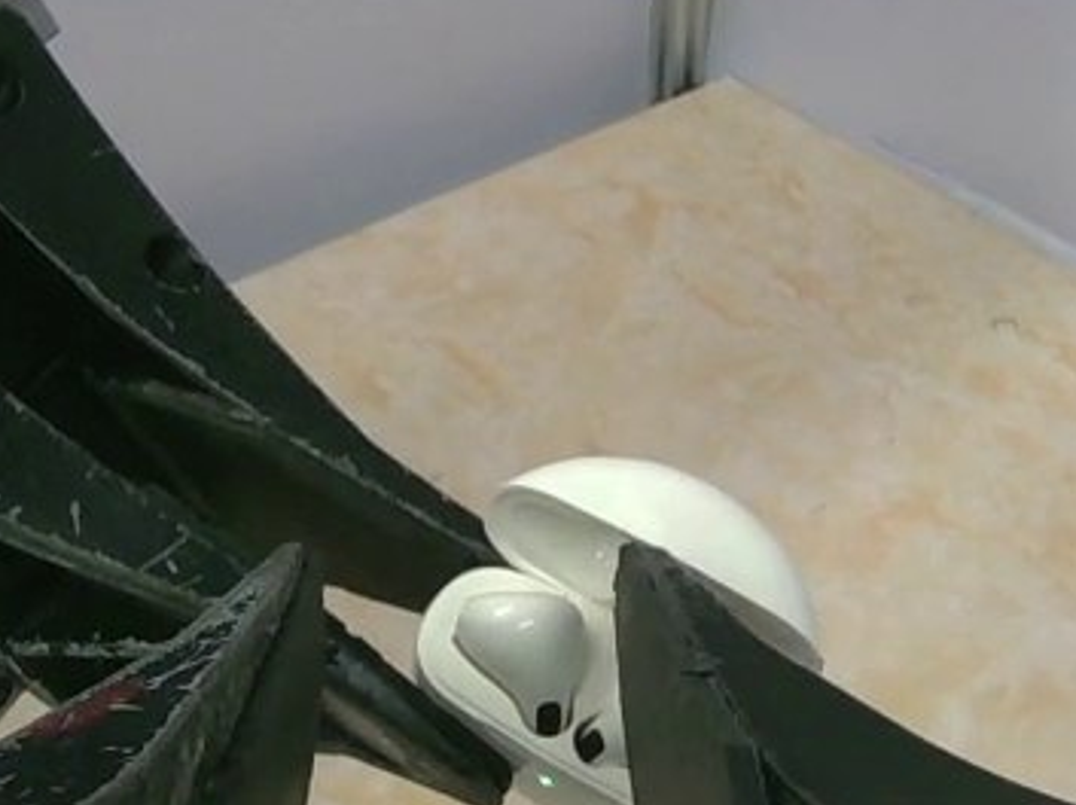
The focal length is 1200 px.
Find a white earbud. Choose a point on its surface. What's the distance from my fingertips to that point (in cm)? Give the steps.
Where the fingertips would meet: pixel (478, 568), depth ≈ 14.9 cm
White earbud: pixel (525, 641), depth ≈ 15.0 cm
Forward = object depth − fingertip depth = 15.0 − 14.9 = 0.1 cm
Right of the fingertips ≈ 0.6 cm
Down from the fingertips ≈ 0.9 cm
Distance = √(forward² + right² + down²) = √(0.1² + 0.6² + 0.9²) = 1.1 cm
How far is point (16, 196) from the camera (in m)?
0.156
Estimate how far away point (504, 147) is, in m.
0.862
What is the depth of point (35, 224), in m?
0.157
